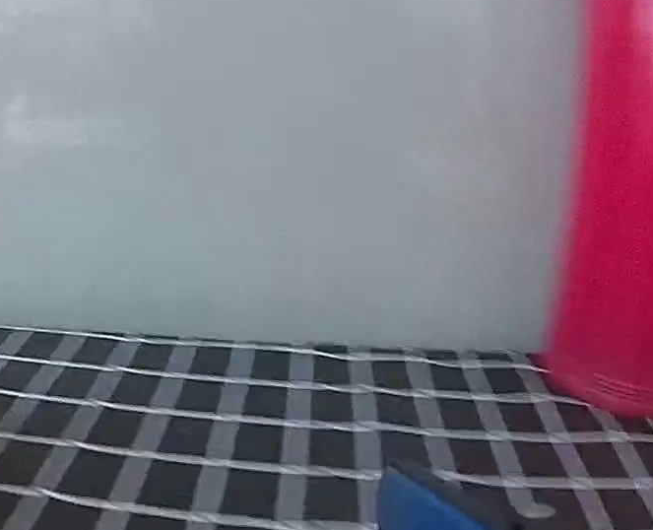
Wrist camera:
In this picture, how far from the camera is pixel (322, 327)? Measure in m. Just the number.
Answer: 0.534
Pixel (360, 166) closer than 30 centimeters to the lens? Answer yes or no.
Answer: No
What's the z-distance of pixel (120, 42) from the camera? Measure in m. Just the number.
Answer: 0.476
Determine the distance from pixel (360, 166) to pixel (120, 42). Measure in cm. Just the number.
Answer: 18.6
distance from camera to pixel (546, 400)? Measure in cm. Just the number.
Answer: 44.7
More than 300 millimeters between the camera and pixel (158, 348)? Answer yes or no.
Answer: Yes
